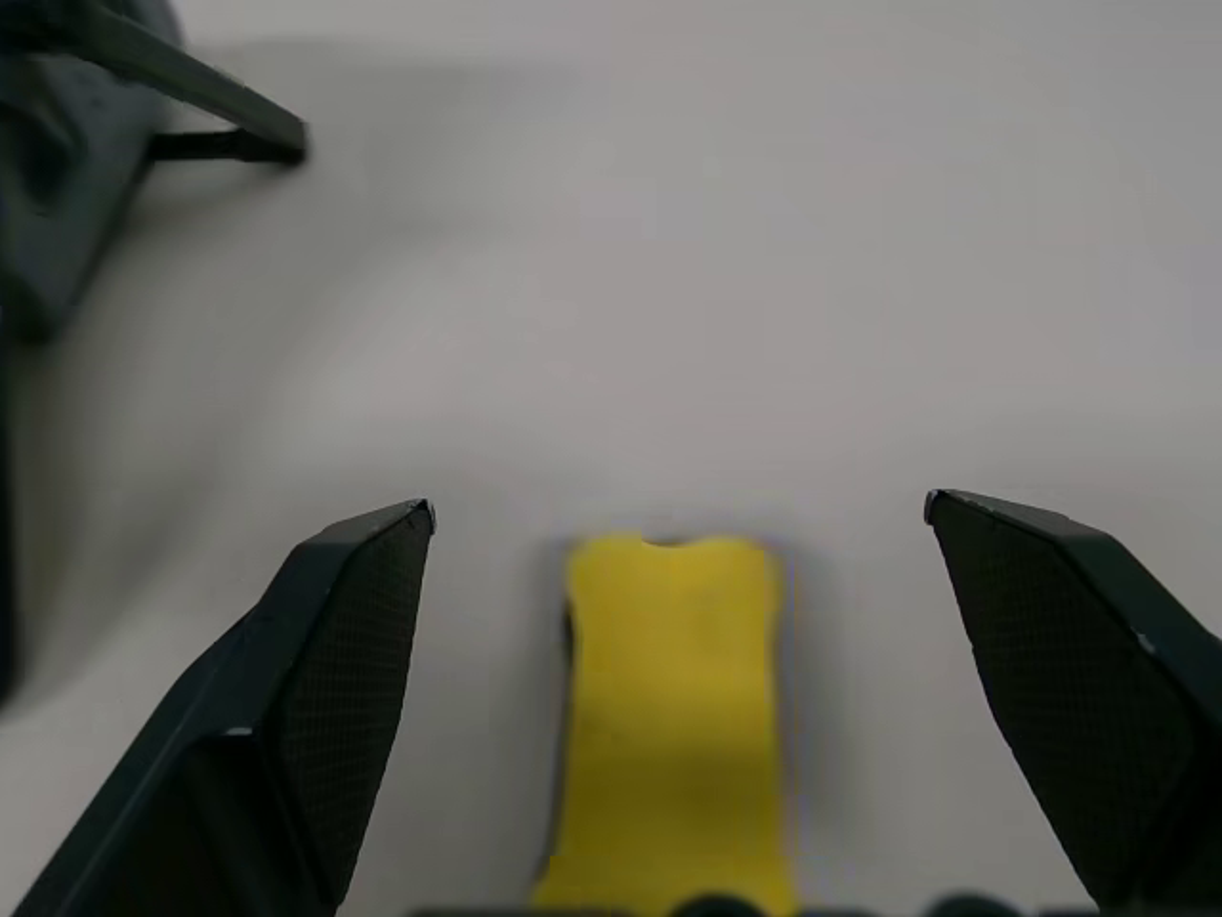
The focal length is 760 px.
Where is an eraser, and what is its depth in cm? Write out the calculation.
Location: (671, 719)
Opposite edges: (564, 725), (778, 725)
Span in the image = 778 - 564 = 214 px
True span ≈ 3.4 cm
Depth = focal length × true span / span in the image = 760 × 3.4 / 214 = 12.1 cm
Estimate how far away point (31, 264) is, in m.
0.153
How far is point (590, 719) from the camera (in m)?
0.119
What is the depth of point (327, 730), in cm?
6.8
